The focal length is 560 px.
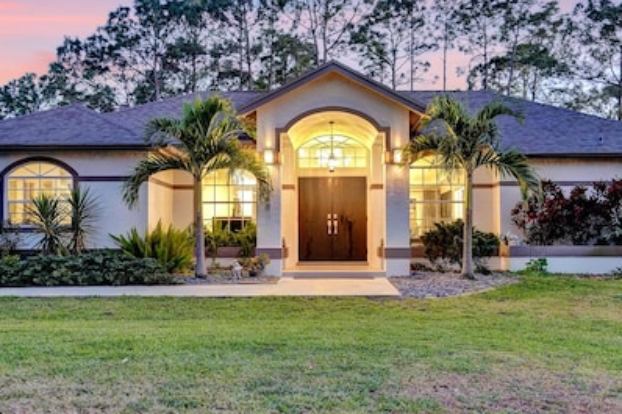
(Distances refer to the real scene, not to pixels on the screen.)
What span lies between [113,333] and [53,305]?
10.2ft

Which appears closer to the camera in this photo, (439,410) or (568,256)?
(439,410)

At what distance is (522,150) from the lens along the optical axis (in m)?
14.8

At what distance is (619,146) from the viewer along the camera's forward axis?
1478 cm

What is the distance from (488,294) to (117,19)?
93.4 feet

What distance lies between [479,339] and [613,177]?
34.4ft

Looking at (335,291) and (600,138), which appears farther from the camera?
(600,138)

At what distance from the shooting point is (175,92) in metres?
31.7

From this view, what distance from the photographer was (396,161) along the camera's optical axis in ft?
43.2

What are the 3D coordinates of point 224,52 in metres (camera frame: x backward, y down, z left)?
(-30.35, -8.25, 4.61)

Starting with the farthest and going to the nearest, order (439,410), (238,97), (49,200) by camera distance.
(238,97)
(49,200)
(439,410)

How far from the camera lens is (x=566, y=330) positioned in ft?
23.4

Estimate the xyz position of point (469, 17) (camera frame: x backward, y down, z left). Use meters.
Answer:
(-29.06, -9.78, -8.24)

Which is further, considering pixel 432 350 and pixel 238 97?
pixel 238 97

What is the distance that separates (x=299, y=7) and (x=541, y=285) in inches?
840

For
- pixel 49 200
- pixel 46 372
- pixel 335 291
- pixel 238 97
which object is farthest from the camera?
pixel 238 97

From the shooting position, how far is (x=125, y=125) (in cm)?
1556

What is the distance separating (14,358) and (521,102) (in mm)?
15132

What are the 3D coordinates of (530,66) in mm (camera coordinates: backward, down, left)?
(-28803, -7254, -11371)

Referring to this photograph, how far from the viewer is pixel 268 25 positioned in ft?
96.5

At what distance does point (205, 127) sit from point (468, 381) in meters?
8.90

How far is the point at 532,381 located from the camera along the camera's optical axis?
4759 mm

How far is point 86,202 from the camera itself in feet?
46.0
